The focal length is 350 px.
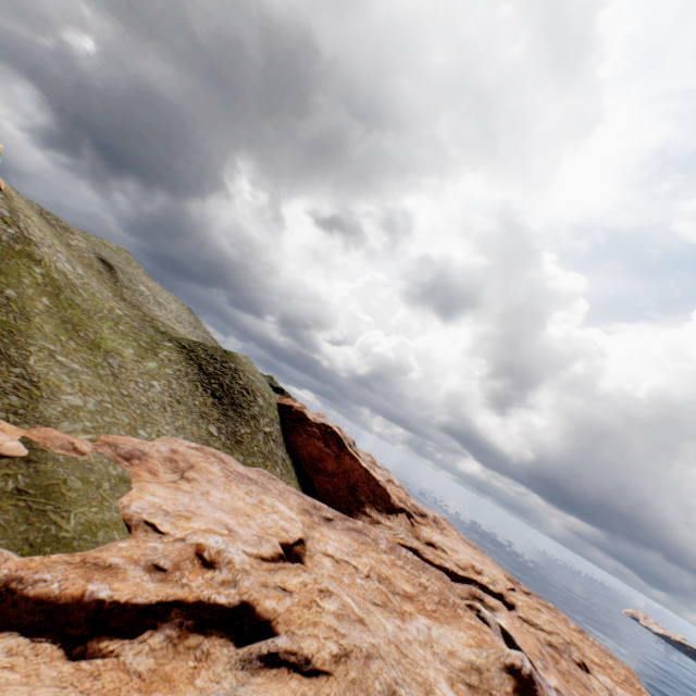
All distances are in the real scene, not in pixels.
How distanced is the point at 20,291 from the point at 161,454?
64.5 feet

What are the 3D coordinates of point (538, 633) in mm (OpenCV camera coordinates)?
(21920, 32787, 39969)

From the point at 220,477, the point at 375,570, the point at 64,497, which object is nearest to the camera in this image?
the point at 64,497

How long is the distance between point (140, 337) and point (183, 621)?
35863mm

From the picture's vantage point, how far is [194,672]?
1390 cm

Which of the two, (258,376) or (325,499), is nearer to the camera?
(325,499)

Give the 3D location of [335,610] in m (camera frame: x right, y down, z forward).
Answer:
(-0.68, 14.32, 18.97)

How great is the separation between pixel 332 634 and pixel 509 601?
3938cm

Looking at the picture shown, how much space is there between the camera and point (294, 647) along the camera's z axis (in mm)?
15758

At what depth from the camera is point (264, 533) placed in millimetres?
25094

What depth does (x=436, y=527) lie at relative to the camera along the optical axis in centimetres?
6091

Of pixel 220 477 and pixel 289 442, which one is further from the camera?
pixel 289 442

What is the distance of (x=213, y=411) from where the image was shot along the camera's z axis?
134 feet

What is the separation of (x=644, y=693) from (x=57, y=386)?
8355 centimetres

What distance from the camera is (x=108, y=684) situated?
484 inches

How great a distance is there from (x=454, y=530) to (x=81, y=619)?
63222mm

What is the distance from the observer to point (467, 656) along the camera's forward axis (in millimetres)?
25766

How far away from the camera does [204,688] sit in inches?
530

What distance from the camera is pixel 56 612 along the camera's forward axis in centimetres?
1361

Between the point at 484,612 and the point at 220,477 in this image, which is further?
the point at 484,612

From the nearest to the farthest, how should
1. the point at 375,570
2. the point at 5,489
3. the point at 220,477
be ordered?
the point at 5,489 → the point at 220,477 → the point at 375,570

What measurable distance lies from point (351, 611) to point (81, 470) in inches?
695

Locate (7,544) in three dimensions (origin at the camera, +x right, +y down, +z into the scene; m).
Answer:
(-14.67, 8.45, 14.98)
